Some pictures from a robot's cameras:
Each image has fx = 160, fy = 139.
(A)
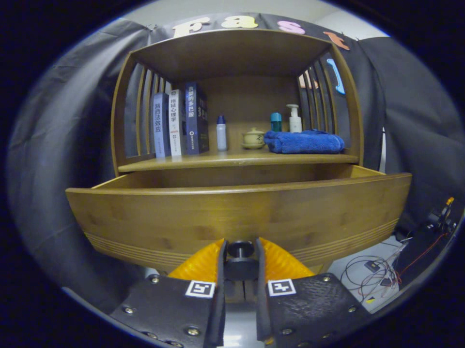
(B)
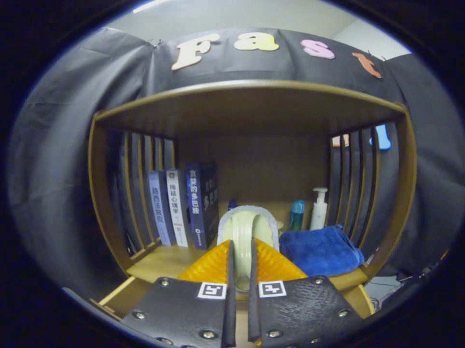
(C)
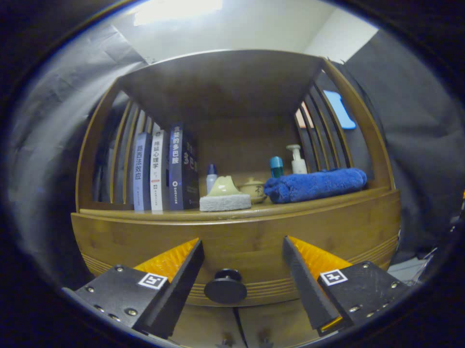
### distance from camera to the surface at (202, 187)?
The distance between the lens and the surface at (202, 187) is 0.525 metres.

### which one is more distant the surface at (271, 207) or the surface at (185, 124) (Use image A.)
Comparing how far the surface at (271, 207) and the surface at (185, 124) are from the camera, the farther is the surface at (185, 124).

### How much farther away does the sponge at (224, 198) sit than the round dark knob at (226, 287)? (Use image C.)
From the viewpoint, the sponge at (224, 198) is farther than the round dark knob at (226, 287) by approximately 0.100 metres.

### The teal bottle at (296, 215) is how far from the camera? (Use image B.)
The teal bottle at (296, 215) has a depth from the camera of 0.407 metres.

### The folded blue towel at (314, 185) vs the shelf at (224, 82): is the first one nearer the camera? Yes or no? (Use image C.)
yes

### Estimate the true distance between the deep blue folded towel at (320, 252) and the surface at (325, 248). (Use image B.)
The deep blue folded towel at (320, 252) and the surface at (325, 248) are 0.019 metres apart.

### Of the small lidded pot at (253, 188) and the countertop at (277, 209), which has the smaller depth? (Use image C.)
Between the small lidded pot at (253, 188) and the countertop at (277, 209), the one closer to the camera is the countertop.

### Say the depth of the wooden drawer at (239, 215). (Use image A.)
The wooden drawer at (239, 215) lies at roughly 0.139 metres from the camera.

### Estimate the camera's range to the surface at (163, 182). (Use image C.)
The range from the camera to the surface at (163, 182) is 0.382 metres.

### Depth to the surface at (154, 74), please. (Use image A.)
The camera sees the surface at (154, 74) at a depth of 0.396 metres.

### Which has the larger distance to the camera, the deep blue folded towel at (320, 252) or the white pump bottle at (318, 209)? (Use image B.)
Looking at the deep blue folded towel at (320, 252) and the white pump bottle at (318, 209), the one further back is the white pump bottle.

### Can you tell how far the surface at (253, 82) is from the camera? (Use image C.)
In camera coordinates, the surface at (253, 82) has a depth of 0.376 metres.

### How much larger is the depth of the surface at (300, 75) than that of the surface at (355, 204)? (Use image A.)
The front-to-back separation from the surface at (355, 204) back to the surface at (300, 75) is 0.343 metres.

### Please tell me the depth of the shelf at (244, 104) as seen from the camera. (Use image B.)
Seen from the camera, the shelf at (244, 104) lies at a depth of 0.218 metres.

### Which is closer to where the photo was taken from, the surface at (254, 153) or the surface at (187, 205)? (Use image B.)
Between the surface at (254, 153) and the surface at (187, 205), the one that comes first in depth is the surface at (187, 205).

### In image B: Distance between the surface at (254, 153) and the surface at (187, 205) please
The surface at (254, 153) and the surface at (187, 205) sit about 0.273 metres from each other.

